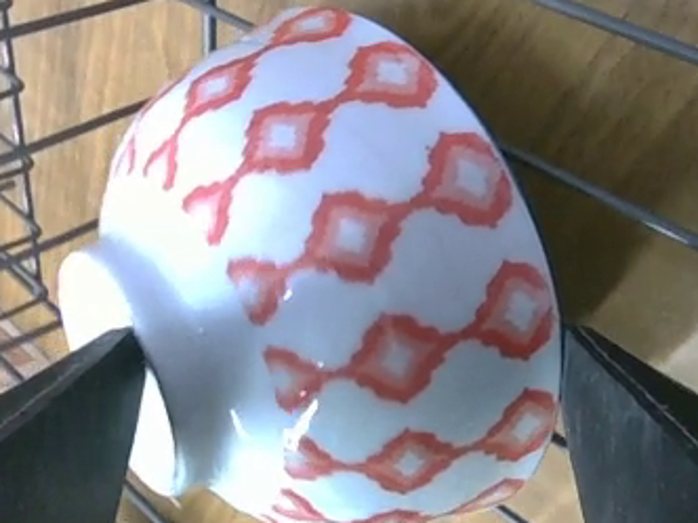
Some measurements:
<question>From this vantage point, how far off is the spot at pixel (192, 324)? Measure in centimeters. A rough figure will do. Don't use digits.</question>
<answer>Thirteen centimetres</answer>
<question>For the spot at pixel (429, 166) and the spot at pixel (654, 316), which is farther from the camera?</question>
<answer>The spot at pixel (654, 316)</answer>
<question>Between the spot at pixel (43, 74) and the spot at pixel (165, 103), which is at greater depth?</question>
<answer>The spot at pixel (43, 74)</answer>
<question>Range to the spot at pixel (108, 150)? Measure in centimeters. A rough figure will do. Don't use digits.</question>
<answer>Thirty-one centimetres</answer>
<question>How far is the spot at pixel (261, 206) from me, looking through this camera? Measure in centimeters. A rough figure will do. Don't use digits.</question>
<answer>Thirteen centimetres</answer>
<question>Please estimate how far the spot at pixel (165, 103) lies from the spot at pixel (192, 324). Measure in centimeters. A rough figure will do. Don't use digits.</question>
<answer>Four centimetres</answer>
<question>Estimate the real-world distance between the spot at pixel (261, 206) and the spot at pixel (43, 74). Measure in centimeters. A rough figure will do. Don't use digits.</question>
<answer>Twenty-three centimetres</answer>
